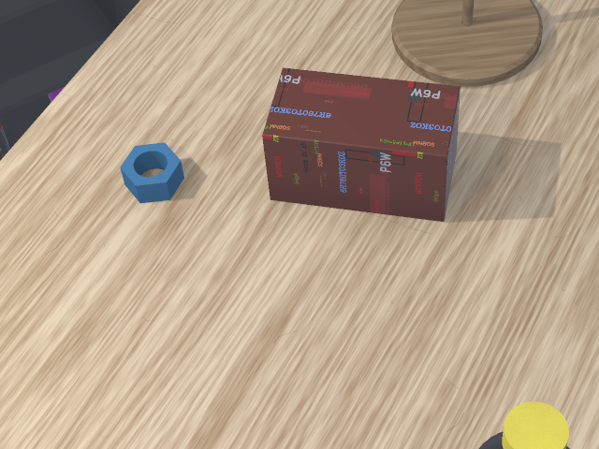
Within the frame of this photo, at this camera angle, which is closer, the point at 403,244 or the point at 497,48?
the point at 403,244

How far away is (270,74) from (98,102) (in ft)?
0.45

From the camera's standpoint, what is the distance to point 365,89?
858mm

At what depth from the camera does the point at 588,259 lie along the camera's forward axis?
847 millimetres

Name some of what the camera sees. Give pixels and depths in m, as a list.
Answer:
- nut (150, 161): 0.913 m
- box (362, 143): 0.828 m

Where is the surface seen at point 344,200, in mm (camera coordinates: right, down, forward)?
(32, -17, 877)

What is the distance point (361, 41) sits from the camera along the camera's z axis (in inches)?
38.93

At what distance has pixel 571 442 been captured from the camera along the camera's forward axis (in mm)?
764

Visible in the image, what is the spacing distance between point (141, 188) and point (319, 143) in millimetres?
141

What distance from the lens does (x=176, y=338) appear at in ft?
2.72

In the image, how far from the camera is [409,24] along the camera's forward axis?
0.98m

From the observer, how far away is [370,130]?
32.87 inches

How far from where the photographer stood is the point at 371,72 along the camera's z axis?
0.97 metres

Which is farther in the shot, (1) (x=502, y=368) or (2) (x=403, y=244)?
(2) (x=403, y=244)

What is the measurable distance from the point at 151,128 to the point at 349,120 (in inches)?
7.09

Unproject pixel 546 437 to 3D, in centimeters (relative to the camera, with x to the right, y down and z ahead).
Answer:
(11.5, 9.9, 58.0)

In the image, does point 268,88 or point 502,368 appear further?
point 268,88

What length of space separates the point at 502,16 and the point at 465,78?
7.1 centimetres
